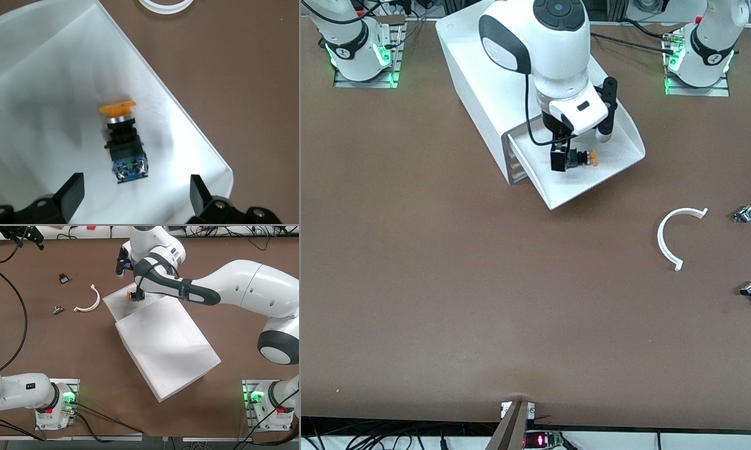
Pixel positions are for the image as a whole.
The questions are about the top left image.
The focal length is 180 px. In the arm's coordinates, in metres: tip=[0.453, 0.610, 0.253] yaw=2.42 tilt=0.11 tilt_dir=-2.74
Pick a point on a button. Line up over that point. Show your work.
Button: pixel (123, 143)
Spot straight below the gripper: (139, 169)
Gap right in the image ≈ -0.016 m
Gap up in the image ≈ 0.027 m
Image right, in the arm's axes = (cos(yaw), sin(yaw)) = (cos(2.42), sin(2.42)) = (-0.751, 0.661)
Image up, in the arm's axes = (-sin(yaw), cos(yaw)) = (-0.661, -0.751)
Move = gap right * image right + gap up * image up = -0.016 * (-0.751, 0.661) + 0.027 * (-0.661, -0.751) = (-0.006, -0.031) m
Goal = tip + move = (0.453, 0.610) + (-0.006, -0.031) = (0.447, 0.579) m
Distance to move = sqrt((-0.006)^2 + (-0.031)^2) = 0.032 m
Lined up before the move (within 0.02 m)? 0.032 >= 0.02, so no
